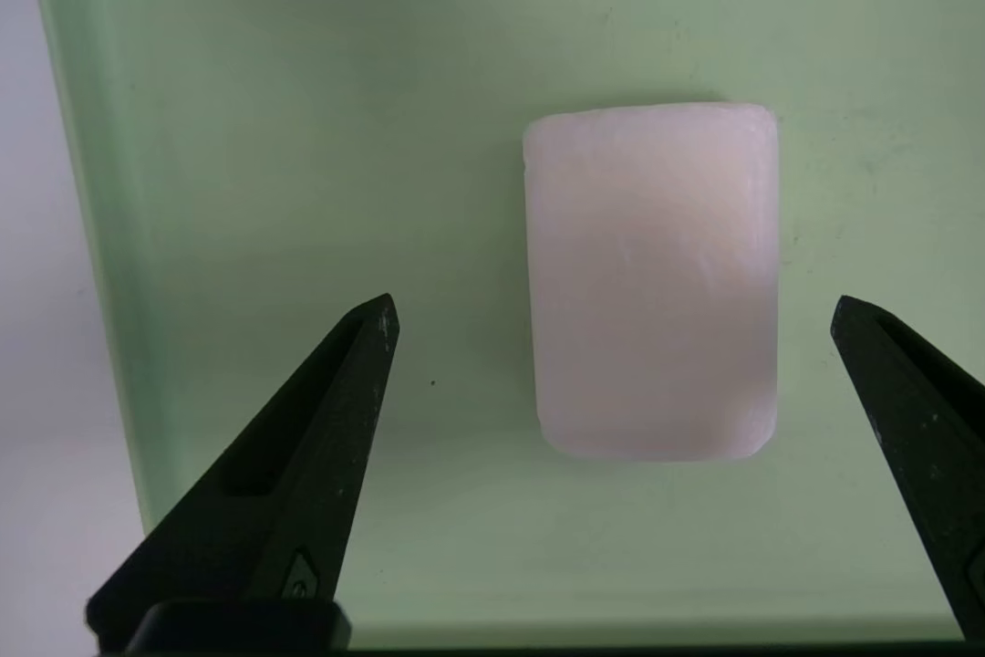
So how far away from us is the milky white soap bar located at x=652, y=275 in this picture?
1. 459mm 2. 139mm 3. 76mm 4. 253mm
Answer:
2
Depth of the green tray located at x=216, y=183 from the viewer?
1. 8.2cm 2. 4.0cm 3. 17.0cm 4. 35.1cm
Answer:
3
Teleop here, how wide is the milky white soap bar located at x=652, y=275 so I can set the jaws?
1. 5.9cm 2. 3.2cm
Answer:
1
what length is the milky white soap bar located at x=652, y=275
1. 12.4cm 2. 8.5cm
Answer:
2
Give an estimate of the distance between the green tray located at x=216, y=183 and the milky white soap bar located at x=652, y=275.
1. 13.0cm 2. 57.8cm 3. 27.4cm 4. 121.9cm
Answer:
1
